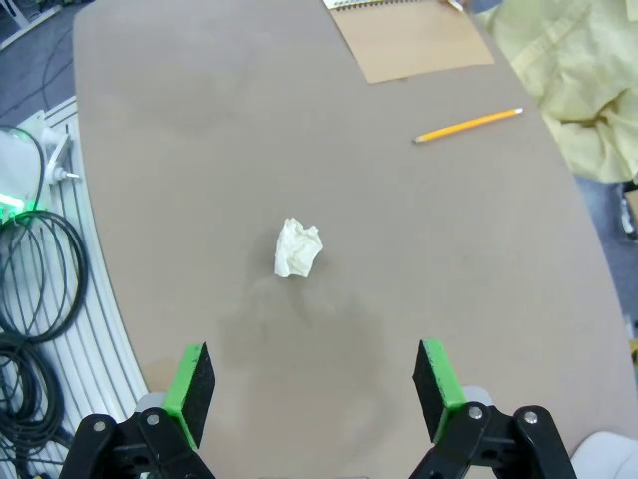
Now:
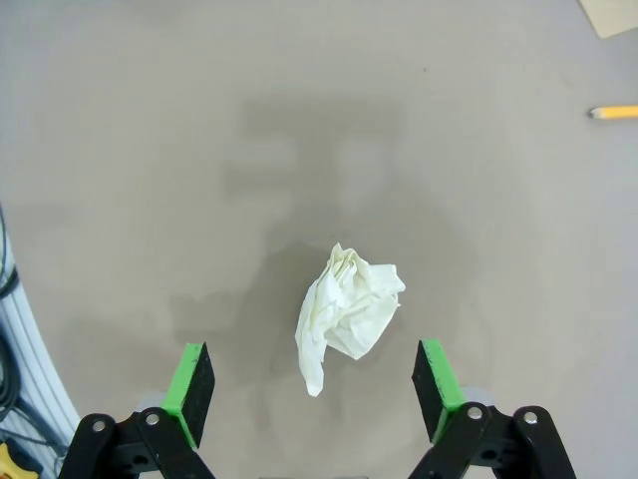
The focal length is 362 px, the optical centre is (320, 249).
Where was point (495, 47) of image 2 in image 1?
[352, 124]
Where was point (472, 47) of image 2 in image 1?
[340, 127]
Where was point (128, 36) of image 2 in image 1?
[176, 142]
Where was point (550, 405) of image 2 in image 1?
[445, 311]
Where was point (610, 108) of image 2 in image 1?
[425, 134]
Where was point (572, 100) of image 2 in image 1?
[401, 137]
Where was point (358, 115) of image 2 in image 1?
[289, 168]
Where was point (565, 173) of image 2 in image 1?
[403, 174]
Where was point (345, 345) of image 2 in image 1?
[298, 270]
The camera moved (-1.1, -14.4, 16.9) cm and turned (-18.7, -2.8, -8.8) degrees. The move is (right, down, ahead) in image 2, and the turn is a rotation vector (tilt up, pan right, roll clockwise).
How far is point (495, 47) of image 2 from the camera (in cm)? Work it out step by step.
Same point in image 1: (352, 124)
Lens distortion: too large to triangulate
Depth by eye ≈ 16.2 cm
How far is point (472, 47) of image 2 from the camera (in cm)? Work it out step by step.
Same point in image 1: (340, 127)
Lens distortion: too large to triangulate
Depth by eye ≈ 16.3 cm
